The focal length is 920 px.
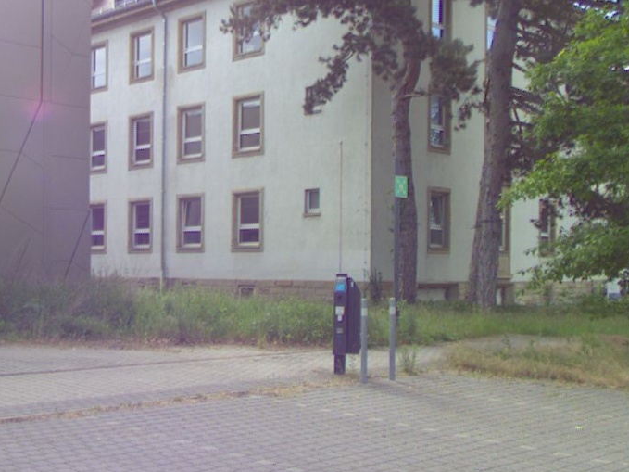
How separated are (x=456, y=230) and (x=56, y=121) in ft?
59.4

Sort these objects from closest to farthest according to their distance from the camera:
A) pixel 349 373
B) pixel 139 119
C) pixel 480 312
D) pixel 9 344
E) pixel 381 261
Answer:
1. pixel 349 373
2. pixel 9 344
3. pixel 480 312
4. pixel 381 261
5. pixel 139 119

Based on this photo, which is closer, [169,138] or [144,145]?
[169,138]

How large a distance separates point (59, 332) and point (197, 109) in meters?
23.7

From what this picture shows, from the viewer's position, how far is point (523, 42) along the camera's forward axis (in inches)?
1305

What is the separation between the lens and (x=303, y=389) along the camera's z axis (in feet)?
38.1

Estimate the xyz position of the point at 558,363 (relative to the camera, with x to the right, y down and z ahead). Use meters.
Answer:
(3.33, 1.76, 14.40)

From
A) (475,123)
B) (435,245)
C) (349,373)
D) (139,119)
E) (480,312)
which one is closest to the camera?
(349,373)

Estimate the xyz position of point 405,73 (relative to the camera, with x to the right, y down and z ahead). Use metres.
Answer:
(2.37, -4.36, 27.39)

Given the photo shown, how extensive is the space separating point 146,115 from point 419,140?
11.4m

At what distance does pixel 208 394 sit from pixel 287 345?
19.1 ft

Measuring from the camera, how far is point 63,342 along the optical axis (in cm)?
1472

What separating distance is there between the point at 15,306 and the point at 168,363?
4.47m

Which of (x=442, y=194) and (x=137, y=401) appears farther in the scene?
(x=442, y=194)

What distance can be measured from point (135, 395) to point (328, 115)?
914 inches

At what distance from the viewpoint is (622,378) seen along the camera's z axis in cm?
1388

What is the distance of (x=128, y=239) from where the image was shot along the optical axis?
38476mm

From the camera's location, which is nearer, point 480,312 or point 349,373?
point 349,373

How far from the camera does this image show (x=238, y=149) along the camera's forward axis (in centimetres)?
3485

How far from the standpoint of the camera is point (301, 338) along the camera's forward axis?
17.5 metres

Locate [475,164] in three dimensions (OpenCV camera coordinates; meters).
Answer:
(5.63, -2.50, 36.50)

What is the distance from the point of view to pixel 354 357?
597 inches

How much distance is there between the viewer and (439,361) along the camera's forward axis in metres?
15.2
